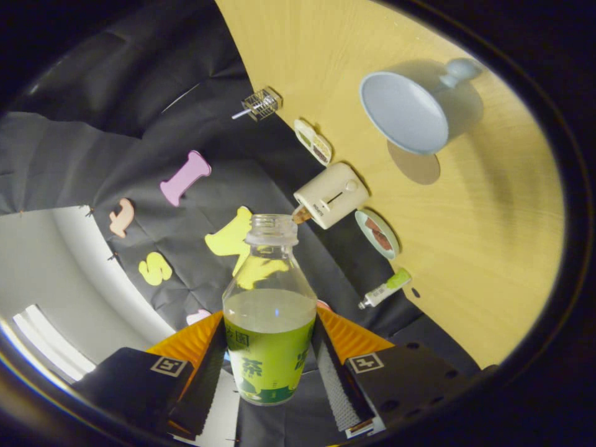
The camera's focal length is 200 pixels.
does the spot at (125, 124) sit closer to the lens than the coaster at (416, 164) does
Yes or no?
No
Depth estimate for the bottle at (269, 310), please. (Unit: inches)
Close to 3.9in.
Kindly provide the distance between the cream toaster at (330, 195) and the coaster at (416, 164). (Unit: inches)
Roughly 9.6in.
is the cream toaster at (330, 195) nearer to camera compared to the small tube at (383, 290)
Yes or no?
Yes
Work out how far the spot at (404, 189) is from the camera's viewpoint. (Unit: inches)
The camera is 16.2in from the spot at (404, 189).
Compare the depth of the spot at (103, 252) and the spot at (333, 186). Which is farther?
Probably the spot at (103, 252).
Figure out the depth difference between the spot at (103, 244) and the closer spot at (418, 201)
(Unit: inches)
It's 22.6in deeper.
